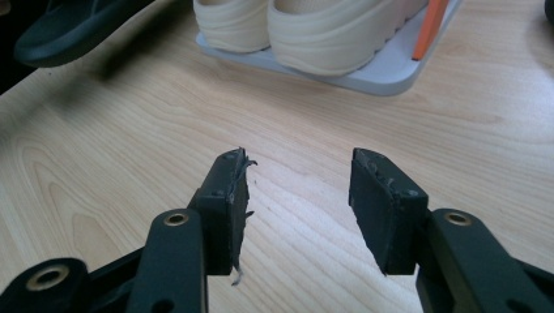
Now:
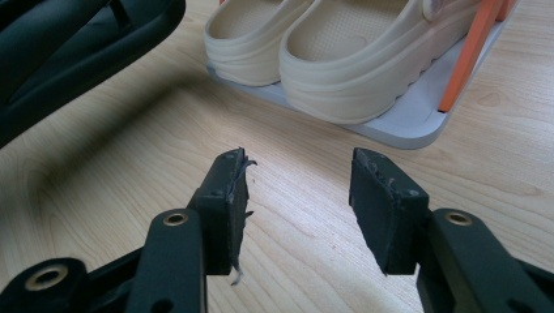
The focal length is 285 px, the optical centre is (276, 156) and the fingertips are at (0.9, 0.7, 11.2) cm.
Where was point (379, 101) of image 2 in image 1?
[359, 52]
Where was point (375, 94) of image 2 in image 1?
[356, 45]
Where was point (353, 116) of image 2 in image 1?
[336, 67]
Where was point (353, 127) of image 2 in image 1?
[337, 80]
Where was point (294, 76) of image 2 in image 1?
[281, 30]
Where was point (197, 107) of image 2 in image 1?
[189, 78]
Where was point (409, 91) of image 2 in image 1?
[386, 47]
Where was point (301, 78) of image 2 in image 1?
[287, 32]
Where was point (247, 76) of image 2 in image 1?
[237, 42]
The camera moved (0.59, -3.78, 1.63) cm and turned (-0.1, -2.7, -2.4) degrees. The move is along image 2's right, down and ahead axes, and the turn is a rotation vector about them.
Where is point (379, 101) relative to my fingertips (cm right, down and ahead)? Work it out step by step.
Same point in image 1: (359, 52)
Lens distortion: small
Without the rotation = (359, 52) rotated by (0.1, 2.7, 2.4) degrees = (378, 54)
Disparity in y = 54 - 101 = -47 px
Pixels from centre = 54 - 156 = -102 px
Depth = (focal length × move down - pixels from centre × move ahead) / disparity = (285 × (-3.78) - (-102) × 1.63) / (-47) = (-1077.3 - (-166.26)) / (-47) = -911.04 / (-47) = 19.4 cm
Right of the camera = (x - centre x) × depth / focal length = (379 - 276) × 19.4 / 285 = 7.0 cm
Down from the camera = (y - centre y) × depth / focal length = (101 - 156) × 19.4 / 285 = -3.7 cm
Offset = (right, down, depth) - fingertips = (7.0, -3.7, 19.4) - (0.9, 0.7, 11.2) = (6.1, -4.4, 8.2) cm
Between the fingers? no
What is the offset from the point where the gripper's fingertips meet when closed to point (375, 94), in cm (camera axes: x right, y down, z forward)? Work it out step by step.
Same point in image 1: (356, 45)
Lens distortion: small
Without the rotation = (356, 45) rotated by (0.1, 2.7, 2.4) degrees = (375, 47)
Disparity in y = 47 - 94 = -47 px
Pixels from centre = 47 - 156 = -109 px
Depth = (focal length × move down - pixels from centre × move ahead) / disparity = (285 × (-3.78) - (-109) × 1.63) / (-47) = (-1077.3 - (-177.67)) / (-47) = -899.63 / (-47) = 19.1 cm
Right of the camera = (x - centre x) × depth / focal length = (375 - 276) × 19.1 / 285 = 6.6 cm
Down from the camera = (y - centre y) × depth / focal length = (94 - 156) × 19.1 / 285 = -4.2 cm
Offset = (right, down, depth) - fingertips = (6.6, -4.2, 19.1) - (0.9, 0.7, 11.2) = (5.7, -4.9, 7.9) cm
Between the fingers? no
